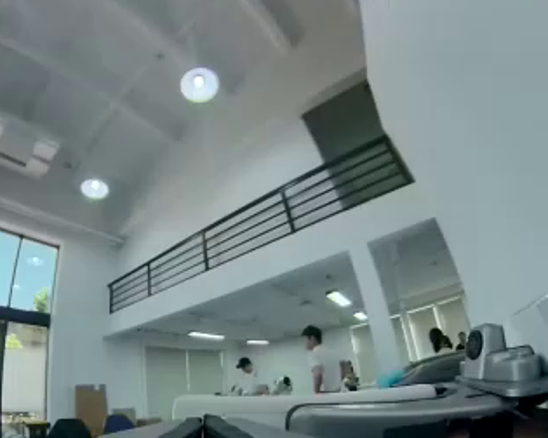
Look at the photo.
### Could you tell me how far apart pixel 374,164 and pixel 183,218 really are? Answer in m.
3.45

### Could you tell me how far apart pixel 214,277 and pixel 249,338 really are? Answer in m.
3.50

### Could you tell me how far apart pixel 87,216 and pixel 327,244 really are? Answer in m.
5.38

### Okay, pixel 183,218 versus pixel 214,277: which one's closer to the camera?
pixel 214,277

